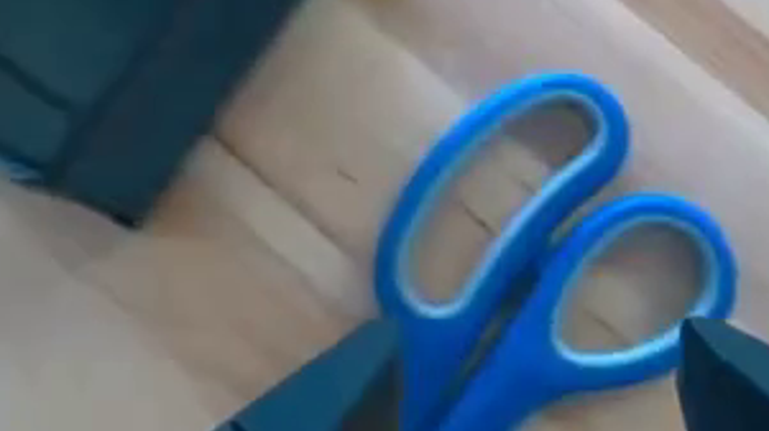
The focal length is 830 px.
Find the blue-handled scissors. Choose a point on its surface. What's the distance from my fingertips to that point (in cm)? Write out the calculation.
Where the fingertips would meet: pixel (556, 348), depth ≈ 10.9 cm
Blue-handled scissors: pixel (530, 371), depth ≈ 18.3 cm
Ahead = object depth - fingertip depth = 18.3 - 10.9 = 7.4 cm
Right of the fingertips ≈ 0.1 cm
Down from the fingertips ≈ 1.8 cm
Distance = √(ahead² + right² + down²) = √(7.4² + 0.1² + 1.8²) = 7.6 cm
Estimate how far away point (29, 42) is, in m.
0.192
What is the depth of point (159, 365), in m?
0.185
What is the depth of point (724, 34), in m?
0.200
